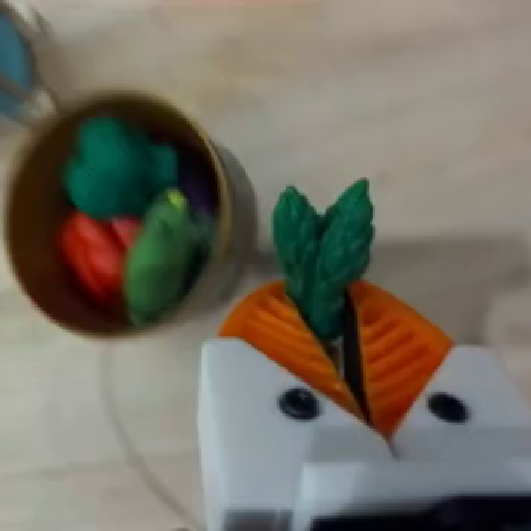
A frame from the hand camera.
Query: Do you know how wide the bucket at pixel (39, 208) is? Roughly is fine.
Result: ~7 in
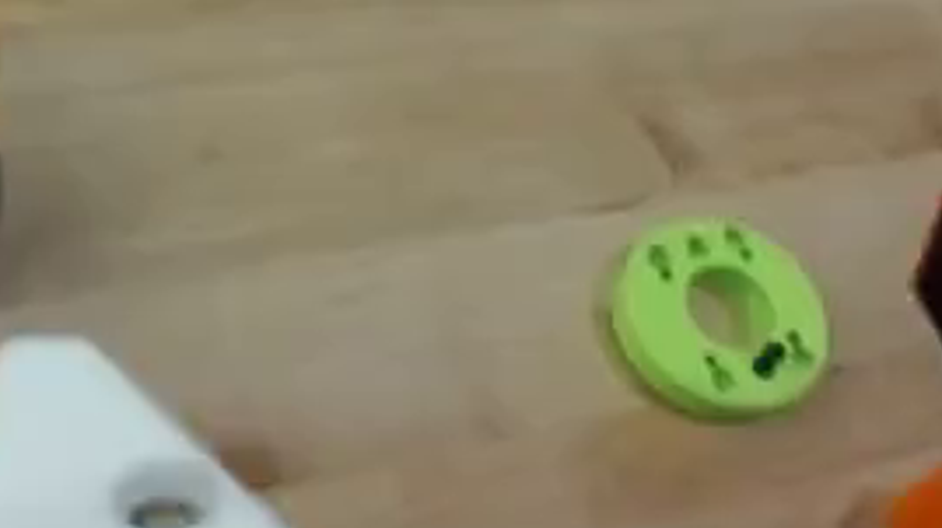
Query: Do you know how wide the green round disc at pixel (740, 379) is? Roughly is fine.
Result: ~4 in
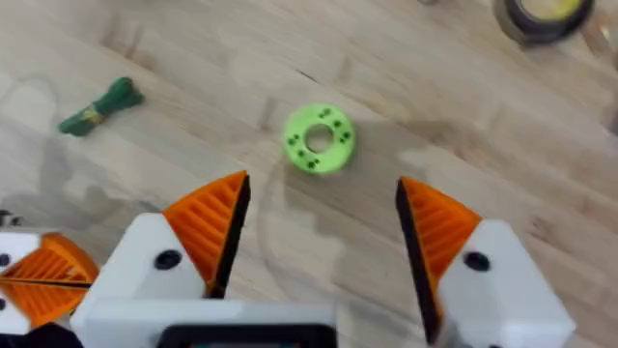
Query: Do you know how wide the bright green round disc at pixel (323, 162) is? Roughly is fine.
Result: ~3 in
